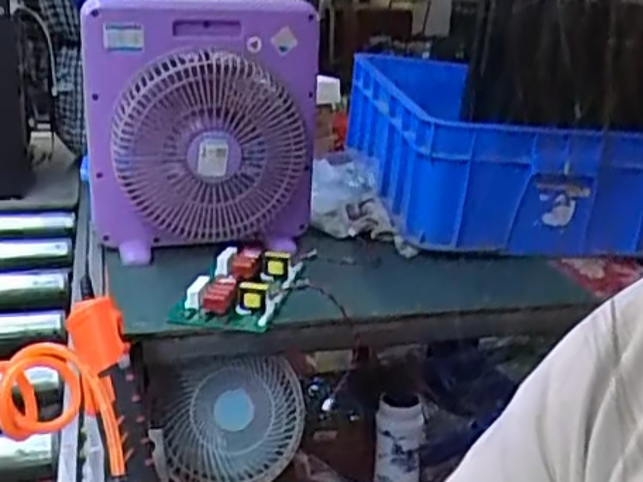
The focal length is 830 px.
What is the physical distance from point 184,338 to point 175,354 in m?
0.03

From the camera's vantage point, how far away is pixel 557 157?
3.831 feet

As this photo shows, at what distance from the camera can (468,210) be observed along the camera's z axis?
1.18 m

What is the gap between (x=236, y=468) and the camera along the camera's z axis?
108.4cm

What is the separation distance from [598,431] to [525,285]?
0.91 m

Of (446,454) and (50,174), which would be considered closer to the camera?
(446,454)

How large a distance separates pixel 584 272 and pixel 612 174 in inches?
5.80

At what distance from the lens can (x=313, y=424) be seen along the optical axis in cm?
140.5

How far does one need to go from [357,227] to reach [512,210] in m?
0.23

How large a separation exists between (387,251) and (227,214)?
23.6 centimetres

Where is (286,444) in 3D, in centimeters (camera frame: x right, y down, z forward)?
(-4.6, 27.3, 111.4)

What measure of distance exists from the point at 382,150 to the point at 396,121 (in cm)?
9.0

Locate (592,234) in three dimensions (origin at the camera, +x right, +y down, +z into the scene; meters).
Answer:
(0.398, -0.009, 1.209)

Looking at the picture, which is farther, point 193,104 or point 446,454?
point 446,454

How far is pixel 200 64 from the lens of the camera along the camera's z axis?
1063 mm

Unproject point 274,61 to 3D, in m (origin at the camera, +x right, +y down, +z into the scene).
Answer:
(-0.064, -0.244, 1.133)

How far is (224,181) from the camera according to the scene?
1.11 metres

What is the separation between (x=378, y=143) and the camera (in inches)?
55.65

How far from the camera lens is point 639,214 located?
1.21 meters

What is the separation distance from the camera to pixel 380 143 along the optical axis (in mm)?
1412

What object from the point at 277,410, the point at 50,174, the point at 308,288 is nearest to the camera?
the point at 308,288

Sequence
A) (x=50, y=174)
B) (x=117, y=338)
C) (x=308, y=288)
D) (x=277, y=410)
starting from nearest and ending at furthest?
(x=117, y=338) < (x=308, y=288) < (x=277, y=410) < (x=50, y=174)
